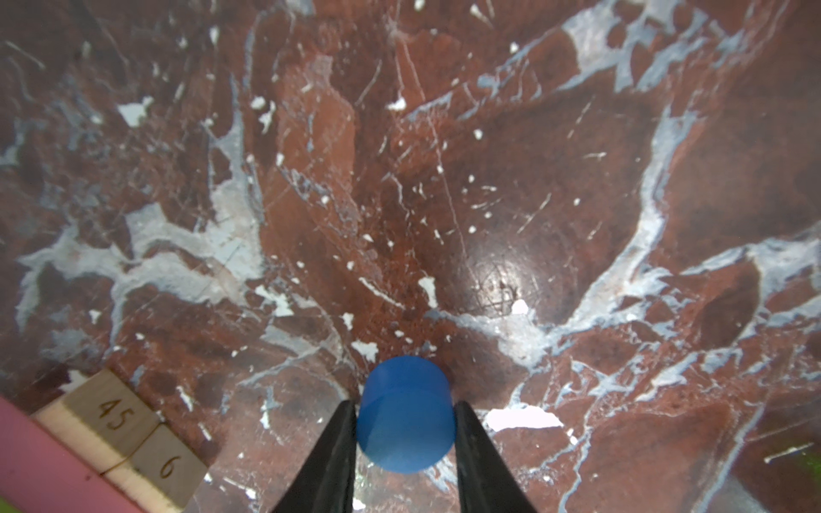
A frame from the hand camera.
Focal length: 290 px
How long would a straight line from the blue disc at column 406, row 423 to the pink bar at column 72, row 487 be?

3.9in

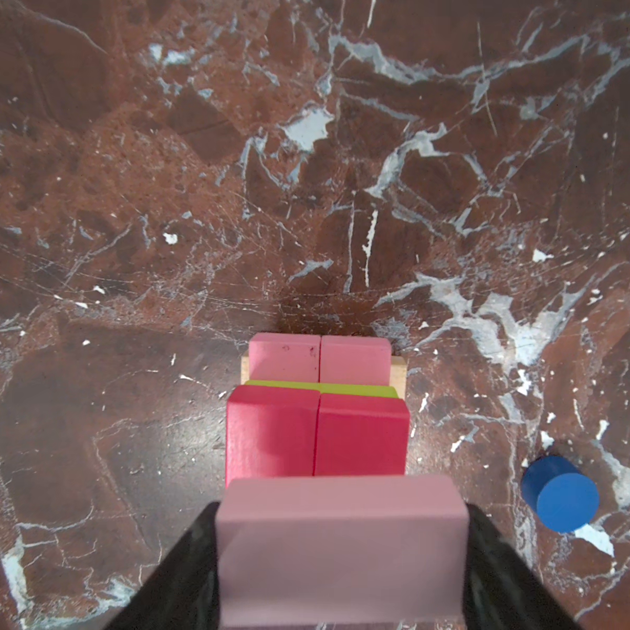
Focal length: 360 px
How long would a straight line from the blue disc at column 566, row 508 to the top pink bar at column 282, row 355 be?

6.0in

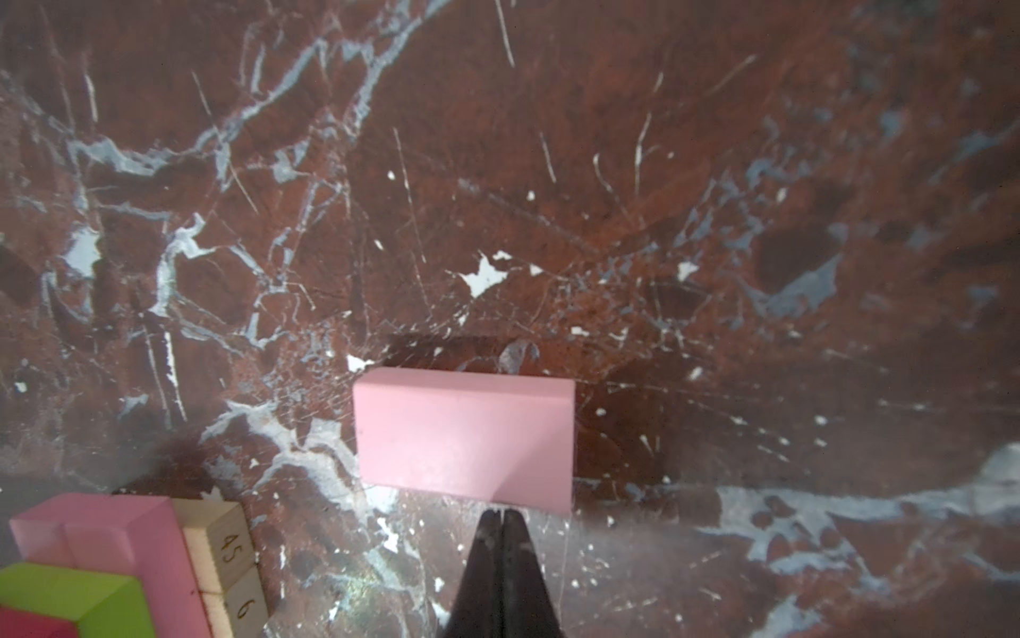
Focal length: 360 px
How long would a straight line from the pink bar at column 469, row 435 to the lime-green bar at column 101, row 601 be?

4.7in

